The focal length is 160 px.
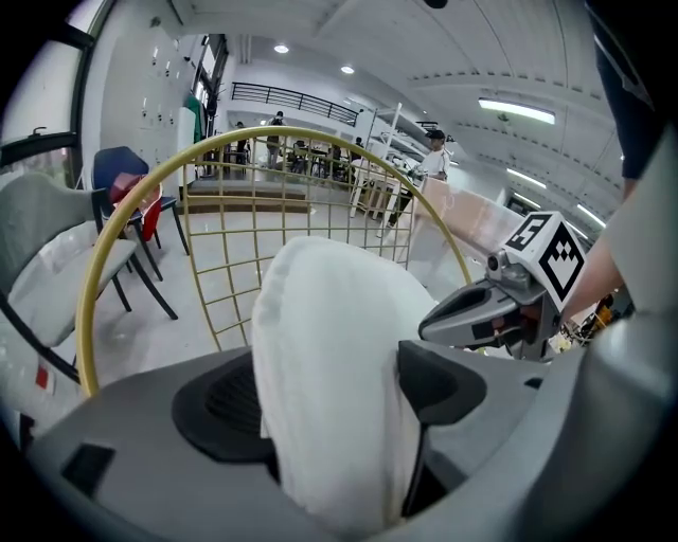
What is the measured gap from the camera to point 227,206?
1652mm

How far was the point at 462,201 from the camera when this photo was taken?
55.1cm

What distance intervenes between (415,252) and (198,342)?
4.137 ft

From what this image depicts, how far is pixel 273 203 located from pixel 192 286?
1.537m

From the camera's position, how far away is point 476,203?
50.3cm

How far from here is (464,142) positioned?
3.286 meters

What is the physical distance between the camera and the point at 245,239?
1320mm

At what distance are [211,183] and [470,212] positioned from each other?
2.936 m

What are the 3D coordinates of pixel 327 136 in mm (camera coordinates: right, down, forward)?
(-16, -207, 208)

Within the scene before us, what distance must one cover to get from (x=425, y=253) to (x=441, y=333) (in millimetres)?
1070

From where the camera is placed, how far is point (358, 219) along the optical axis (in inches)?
102.34

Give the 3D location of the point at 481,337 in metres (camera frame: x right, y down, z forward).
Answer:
(0.130, 0.063, 0.110)

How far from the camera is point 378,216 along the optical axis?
3.079 m

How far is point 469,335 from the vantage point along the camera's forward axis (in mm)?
114

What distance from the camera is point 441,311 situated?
5.66 inches

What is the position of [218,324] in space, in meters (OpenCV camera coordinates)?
(-0.589, 0.278, 0.663)

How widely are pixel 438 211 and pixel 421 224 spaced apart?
0.133 meters

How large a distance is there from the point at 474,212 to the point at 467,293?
0.612 meters
